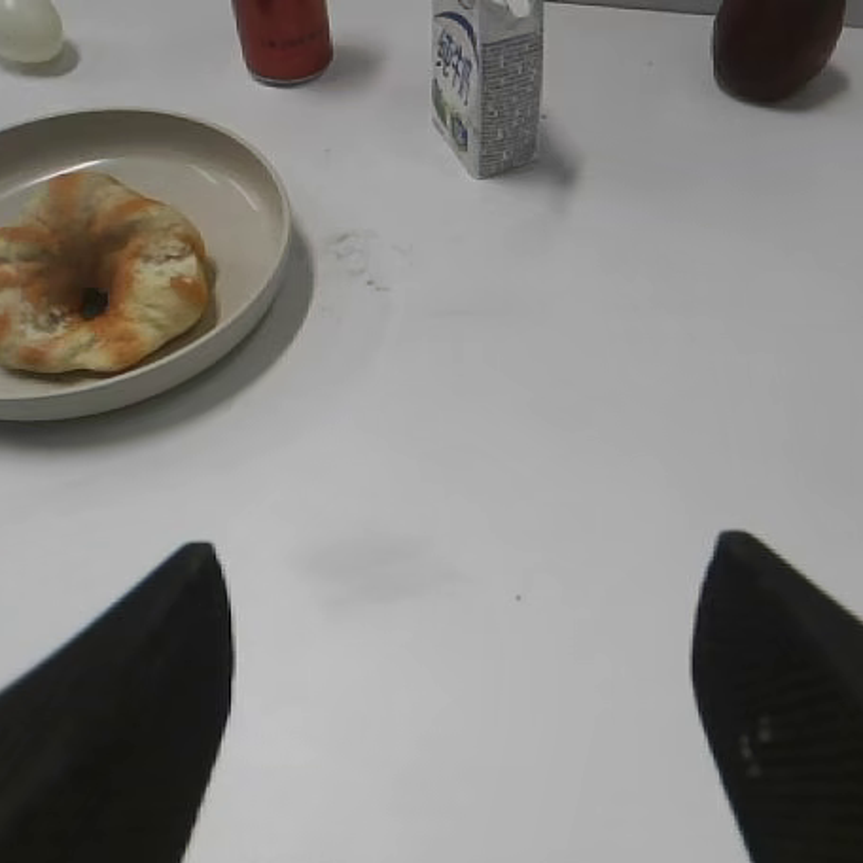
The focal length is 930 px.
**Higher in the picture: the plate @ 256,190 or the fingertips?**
the plate @ 256,190

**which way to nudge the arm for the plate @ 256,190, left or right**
left

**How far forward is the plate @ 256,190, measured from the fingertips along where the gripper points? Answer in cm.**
approx. 39.4 centimetres

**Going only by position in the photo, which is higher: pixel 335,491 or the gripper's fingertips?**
pixel 335,491

